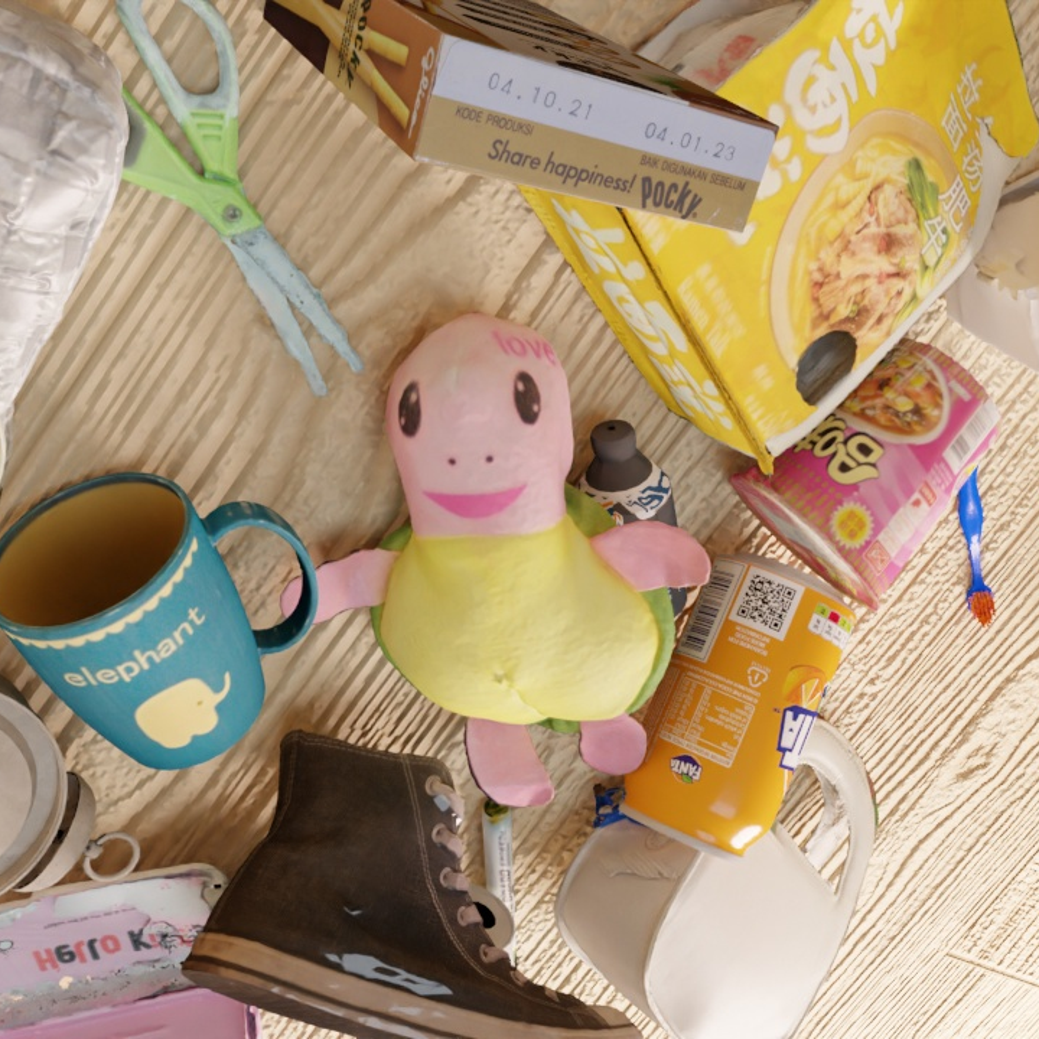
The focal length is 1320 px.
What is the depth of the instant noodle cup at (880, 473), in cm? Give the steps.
Endpoints: (966, 368), (795, 554)
Physical span ≈ 12.4 cm
Span in pixels = √((966 - 795)² + (554 - 368)²) = 253 px
Distance = focal length · physical span / span in pixels = 1320 · 12.4 / 253 = 64.7 cm
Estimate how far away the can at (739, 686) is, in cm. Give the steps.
Endpoints: (794, 568), (682, 840)
Physical span ≈ 14.8 cm
Span in pixels = √((794 - 682)² + (840 - 568)²) = 294 px
Distance = focal length · physical span / span in pixels = 1320 · 14.8 / 294 = 66.4 cm
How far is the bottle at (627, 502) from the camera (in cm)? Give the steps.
Endpoints: (603, 421), (676, 615)
Physical span ≈ 9.9 cm
Span in pixels = √((676 - 603)² + (615 - 421)²) = 207 px
Distance = focal length · physical span / span in pixels = 1320 · 9.9 / 207 = 63.1 cm
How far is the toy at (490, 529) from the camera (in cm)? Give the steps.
Endpoints: (386, 395), (662, 679)
Physical span ≈ 17.5 cm
Span in pixels = √((662 - 386)² + (679 - 395)²) = 396 px
Distance = focal length · physical span / span in pixels = 1320 · 17.5 / 396 = 58.3 cm
